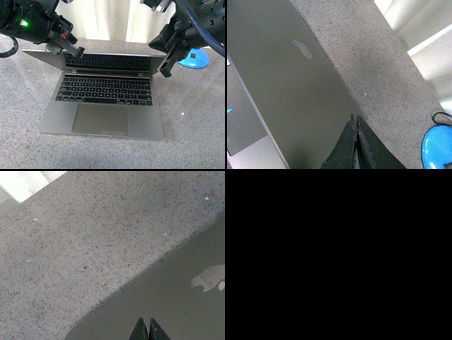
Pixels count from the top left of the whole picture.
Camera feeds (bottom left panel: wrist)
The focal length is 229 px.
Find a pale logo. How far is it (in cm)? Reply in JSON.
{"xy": [212, 277], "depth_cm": 25.8}
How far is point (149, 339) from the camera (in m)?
0.084
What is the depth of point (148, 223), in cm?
30.6
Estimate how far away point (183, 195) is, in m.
0.308
